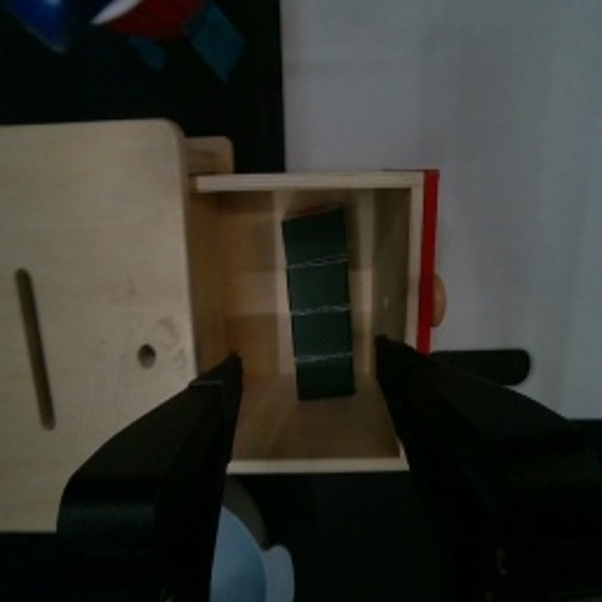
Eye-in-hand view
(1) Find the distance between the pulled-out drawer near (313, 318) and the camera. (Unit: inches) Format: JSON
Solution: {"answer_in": 8.4}
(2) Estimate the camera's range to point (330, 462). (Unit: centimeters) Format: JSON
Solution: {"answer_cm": 18.3}
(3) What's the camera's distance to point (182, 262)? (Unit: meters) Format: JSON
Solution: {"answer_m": 0.144}
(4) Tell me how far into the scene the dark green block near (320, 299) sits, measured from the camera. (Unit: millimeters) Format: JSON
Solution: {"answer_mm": 211}
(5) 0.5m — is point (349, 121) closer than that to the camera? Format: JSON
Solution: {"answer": true}
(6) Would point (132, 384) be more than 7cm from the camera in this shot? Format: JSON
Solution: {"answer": true}
